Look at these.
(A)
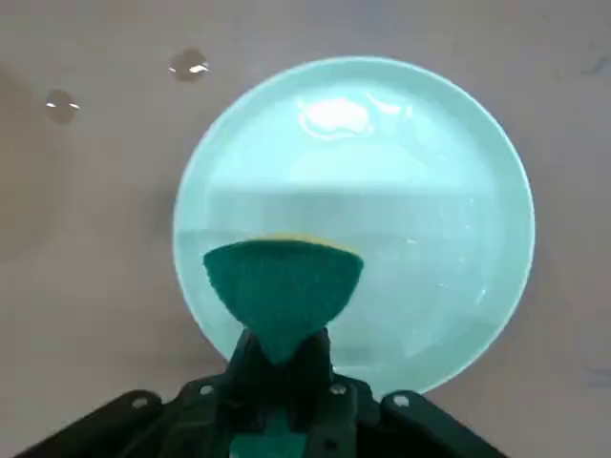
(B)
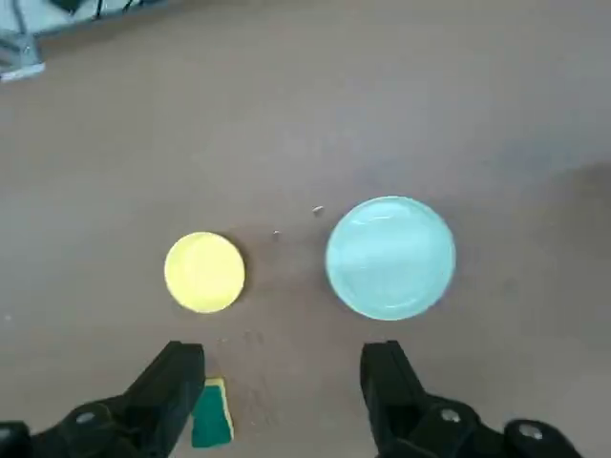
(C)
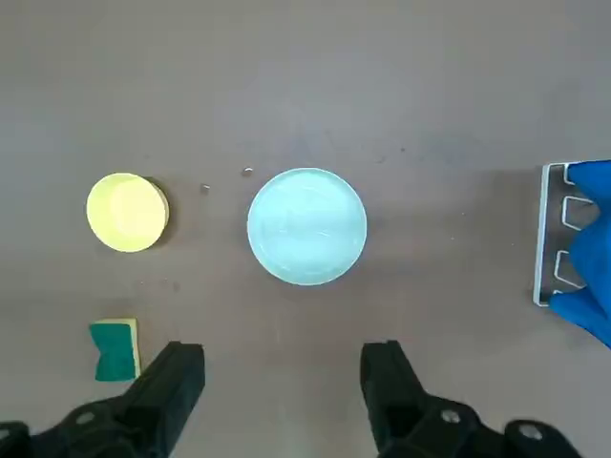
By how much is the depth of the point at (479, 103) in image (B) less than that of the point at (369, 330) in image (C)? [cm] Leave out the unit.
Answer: 10.5
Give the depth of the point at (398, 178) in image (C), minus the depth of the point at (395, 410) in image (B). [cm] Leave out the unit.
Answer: 47.2
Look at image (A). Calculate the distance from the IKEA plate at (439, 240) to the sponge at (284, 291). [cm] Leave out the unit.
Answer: 11.3
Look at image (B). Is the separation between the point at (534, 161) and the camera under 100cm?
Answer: Yes
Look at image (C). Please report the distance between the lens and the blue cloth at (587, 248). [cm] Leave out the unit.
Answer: 45.2
